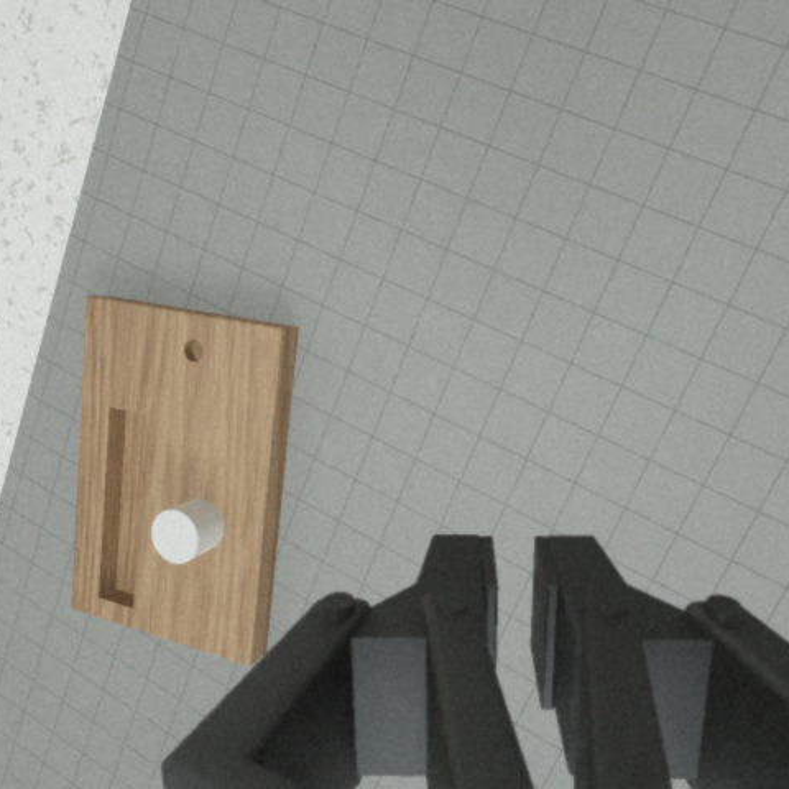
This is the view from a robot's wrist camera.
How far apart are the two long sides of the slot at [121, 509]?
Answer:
approximately 0.5 inches
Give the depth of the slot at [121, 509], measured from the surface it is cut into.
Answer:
approximately 0.3 inches
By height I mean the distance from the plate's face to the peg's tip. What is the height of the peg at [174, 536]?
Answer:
approximately 0.5 inches
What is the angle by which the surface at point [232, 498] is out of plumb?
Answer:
approximately 90°
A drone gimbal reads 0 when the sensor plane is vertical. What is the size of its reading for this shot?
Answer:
approximately 67°
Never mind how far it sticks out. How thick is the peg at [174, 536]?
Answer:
approximately 0.6 inches
